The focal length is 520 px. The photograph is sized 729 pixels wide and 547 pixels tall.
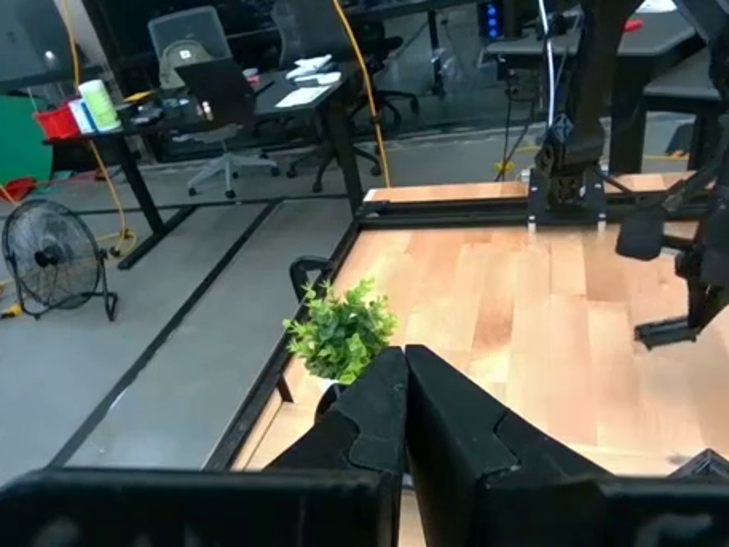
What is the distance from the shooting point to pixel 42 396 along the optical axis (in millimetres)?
1809

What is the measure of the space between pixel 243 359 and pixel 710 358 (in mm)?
1486

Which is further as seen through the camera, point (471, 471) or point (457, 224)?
point (457, 224)

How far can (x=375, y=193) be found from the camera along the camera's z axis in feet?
3.466

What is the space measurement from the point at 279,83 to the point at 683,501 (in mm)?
2446

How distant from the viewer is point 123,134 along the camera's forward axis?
2.168m

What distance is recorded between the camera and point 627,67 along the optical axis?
108.6cm

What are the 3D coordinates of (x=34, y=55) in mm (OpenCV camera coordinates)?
(-2281, -1510, 3511)

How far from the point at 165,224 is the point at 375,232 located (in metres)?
2.238

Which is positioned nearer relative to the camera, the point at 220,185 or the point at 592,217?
the point at 592,217

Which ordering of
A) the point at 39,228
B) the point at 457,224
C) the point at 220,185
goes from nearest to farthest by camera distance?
the point at 457,224, the point at 39,228, the point at 220,185

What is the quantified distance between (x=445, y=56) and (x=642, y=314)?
10.796 ft

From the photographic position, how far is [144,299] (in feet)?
7.369

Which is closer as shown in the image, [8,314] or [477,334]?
[477,334]

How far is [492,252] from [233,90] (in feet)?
5.650

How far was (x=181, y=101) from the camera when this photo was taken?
2364 millimetres

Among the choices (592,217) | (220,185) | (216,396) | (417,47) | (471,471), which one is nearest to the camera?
(471,471)

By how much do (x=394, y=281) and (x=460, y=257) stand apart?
11.1cm

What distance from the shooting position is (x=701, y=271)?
0.458m

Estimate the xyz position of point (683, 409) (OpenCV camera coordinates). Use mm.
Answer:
(318, 135, 513)

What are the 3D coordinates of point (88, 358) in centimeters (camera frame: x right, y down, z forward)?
(-106.1, 32.6, 195.3)

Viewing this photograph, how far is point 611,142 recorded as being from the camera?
3.873ft

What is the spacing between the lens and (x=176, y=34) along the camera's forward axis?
9.730 ft
